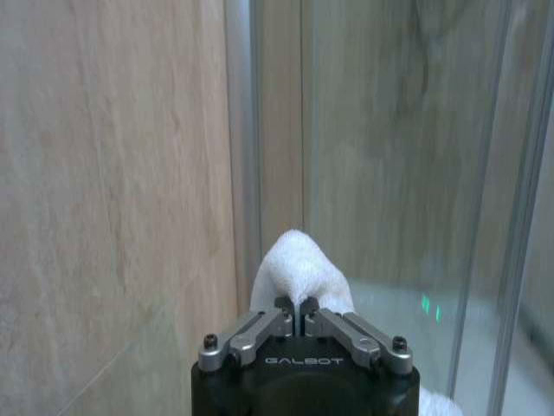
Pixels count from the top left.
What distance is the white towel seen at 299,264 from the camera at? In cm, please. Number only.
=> 19.1
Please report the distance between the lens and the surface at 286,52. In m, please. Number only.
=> 0.439
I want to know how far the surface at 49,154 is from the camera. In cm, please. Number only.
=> 18.7
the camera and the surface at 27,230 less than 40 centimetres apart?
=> yes
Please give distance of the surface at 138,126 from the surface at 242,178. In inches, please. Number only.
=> 8.1
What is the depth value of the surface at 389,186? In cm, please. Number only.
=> 58.8
